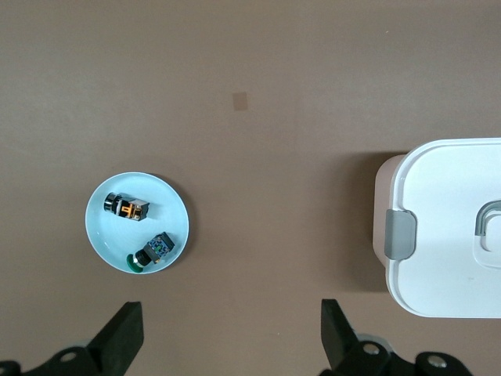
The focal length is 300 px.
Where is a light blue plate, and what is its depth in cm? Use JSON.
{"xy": [117, 236], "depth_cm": 54.9}
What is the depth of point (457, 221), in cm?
38.4
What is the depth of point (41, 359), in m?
0.597
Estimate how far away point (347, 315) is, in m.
0.566
